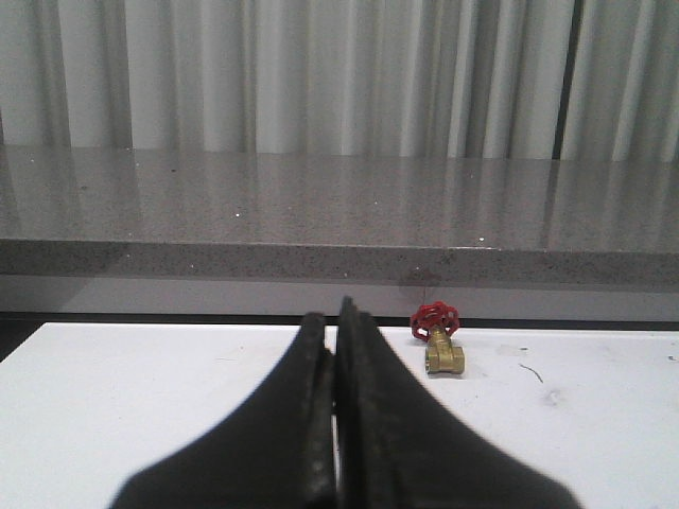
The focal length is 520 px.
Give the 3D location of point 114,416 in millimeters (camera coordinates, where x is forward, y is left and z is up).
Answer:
(422, 182, -149)

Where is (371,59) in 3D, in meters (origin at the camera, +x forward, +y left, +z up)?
(1.135, -0.068, 0.372)

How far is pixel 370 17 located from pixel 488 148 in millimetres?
385

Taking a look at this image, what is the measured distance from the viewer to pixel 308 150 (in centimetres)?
121.3

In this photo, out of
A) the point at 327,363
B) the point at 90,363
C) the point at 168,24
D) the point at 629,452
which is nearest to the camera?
the point at 327,363

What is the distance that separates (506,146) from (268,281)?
2.635 feet

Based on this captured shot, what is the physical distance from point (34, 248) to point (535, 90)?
39.61 inches

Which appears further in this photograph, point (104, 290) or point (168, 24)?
point (168, 24)

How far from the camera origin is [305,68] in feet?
3.797

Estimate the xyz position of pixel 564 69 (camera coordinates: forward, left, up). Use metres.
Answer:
(1.133, -0.485, 0.349)

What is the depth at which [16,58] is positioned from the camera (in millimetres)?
1104

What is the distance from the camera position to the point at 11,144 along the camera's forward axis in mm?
1145

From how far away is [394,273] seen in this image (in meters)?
0.568

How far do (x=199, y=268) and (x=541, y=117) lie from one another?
885mm

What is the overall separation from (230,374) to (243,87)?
0.832 m

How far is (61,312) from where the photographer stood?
58.2 centimetres

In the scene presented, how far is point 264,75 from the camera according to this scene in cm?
112.6

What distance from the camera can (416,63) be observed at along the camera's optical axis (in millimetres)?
1104

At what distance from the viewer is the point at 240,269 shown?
0.566 m

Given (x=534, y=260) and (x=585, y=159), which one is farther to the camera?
(x=585, y=159)

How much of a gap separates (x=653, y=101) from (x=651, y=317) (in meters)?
0.773

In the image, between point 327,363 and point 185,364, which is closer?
point 327,363

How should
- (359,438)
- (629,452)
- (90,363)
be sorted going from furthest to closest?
1. (90,363)
2. (629,452)
3. (359,438)
